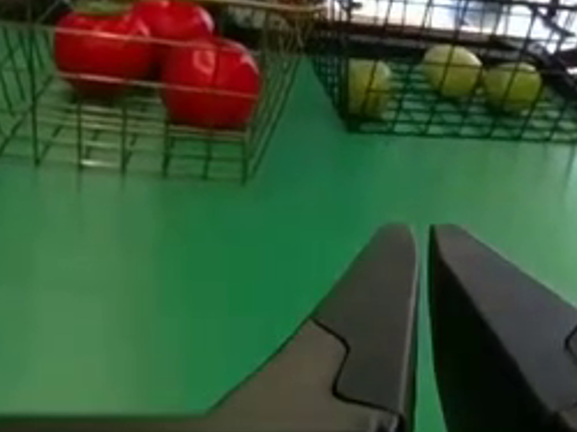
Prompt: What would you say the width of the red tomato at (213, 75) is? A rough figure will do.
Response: 7 cm

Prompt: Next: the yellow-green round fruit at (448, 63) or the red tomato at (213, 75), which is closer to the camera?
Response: the red tomato

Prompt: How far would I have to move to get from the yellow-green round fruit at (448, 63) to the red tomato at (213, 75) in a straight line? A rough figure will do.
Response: 25 cm

